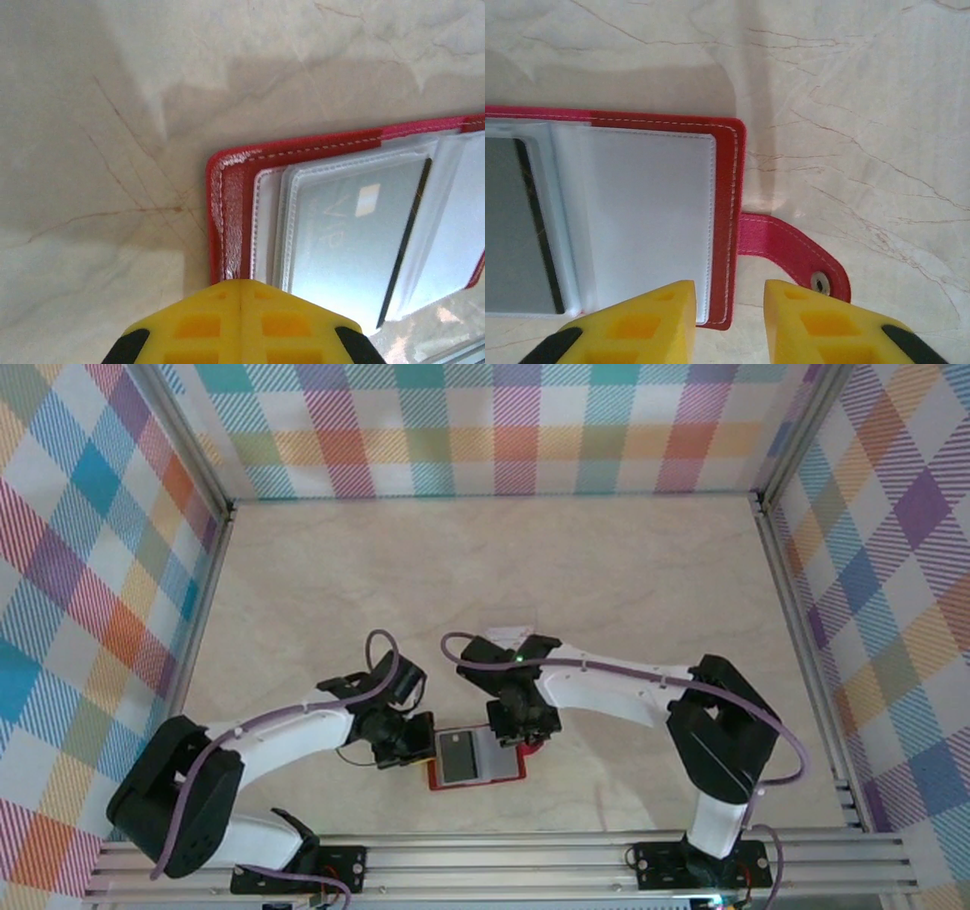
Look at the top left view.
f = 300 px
<question>In this picture, how far from the camera is the grey credit card located at (356, 235), in centimeters? A rough figure will do.</question>
<answer>10 cm</answer>
<question>To point the jaws dead-on at the grey credit card located at (356, 235), how much should they move horizontally and vertically in the gripper frame, in centimeters? A rough figure will do.</question>
<answer>Right: 4 cm; up: 1 cm</answer>
